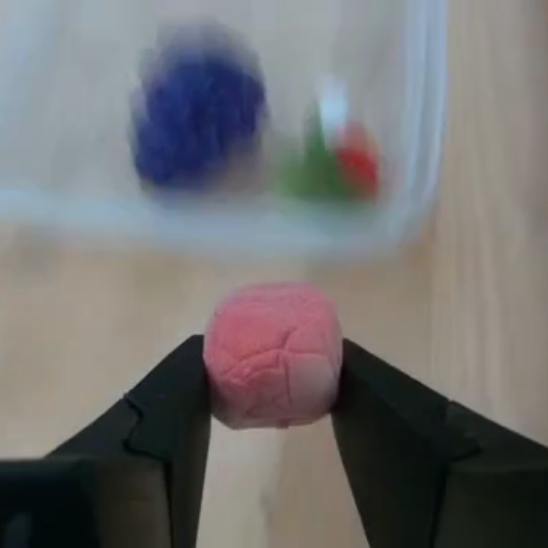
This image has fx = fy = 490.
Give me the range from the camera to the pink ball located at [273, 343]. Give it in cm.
8.7 centimeters
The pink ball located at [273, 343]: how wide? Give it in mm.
25 millimeters
